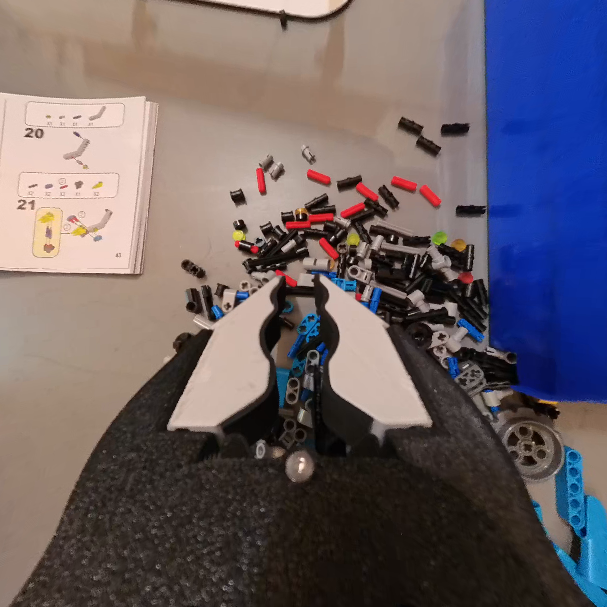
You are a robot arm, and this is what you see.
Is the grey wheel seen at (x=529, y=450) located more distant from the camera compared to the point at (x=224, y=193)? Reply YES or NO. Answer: NO
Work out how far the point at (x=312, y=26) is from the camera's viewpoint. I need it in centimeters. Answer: 18.2 cm
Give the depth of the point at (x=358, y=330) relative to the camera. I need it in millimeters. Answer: 94 mm
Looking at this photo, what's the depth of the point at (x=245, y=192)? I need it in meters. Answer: 0.175 m
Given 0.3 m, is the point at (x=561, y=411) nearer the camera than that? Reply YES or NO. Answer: YES
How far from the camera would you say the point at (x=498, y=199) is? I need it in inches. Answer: 5.8 in
